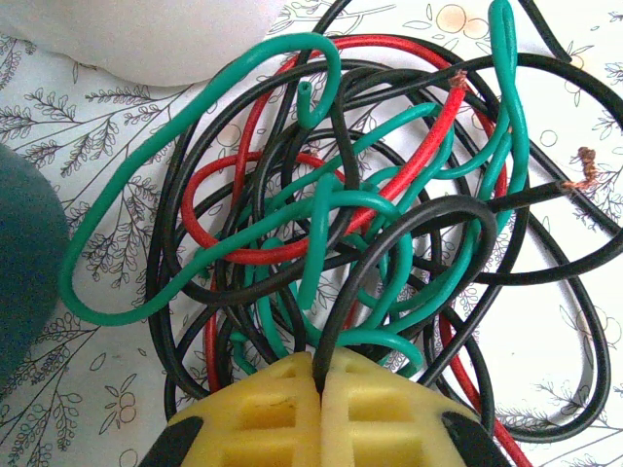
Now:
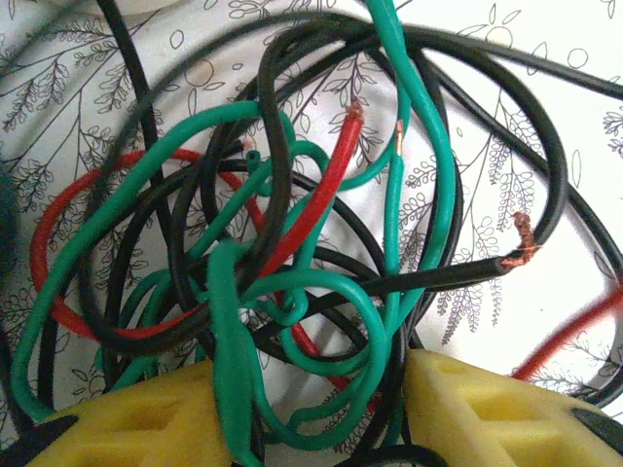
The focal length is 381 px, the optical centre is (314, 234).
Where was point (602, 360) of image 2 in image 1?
[564, 400]
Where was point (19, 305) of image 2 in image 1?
[64, 327]
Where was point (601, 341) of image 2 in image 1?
[563, 384]
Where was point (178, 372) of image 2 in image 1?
on the gripper
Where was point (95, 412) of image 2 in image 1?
on the gripper
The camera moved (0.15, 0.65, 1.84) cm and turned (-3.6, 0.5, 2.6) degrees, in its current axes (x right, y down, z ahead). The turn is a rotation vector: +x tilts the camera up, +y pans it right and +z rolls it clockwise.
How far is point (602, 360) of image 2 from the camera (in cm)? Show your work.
In image 1: (564, 400)
Lens distortion: small
Corrected for the turn = (564, 400) rotated by (3.6, -0.5, -2.6) degrees = (560, 360)
Shift in x = 560 - 602 = -42 px
Pixels from centre = 560 - 314 = 246 px
Depth = (focal length * move right - pixels from centre * move ahead) / shift = (381 * 0.15 - 246 * 1.84) / (-42) = (57.15 - 452.64) / (-42) = -395.49 / (-42) = 9.4 cm
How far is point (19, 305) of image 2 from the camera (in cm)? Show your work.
In image 1: (64, 327)
Lens distortion: small
Corrected for the turn = (64, 327) rotated by (3.6, -0.5, -2.6) degrees = (67, 314)
Shift in x = 67 - 19 = 48 px
Pixels from centre = 67 - 314 = -247 px
Depth = (focal length * move right - pixels from centre * move ahead) / shift = (381 * 0.15 - (-247) * 1.84) / 48 = (57.15 - (-454.48)) / 48 = 511.63 / 48 = 10.7 cm
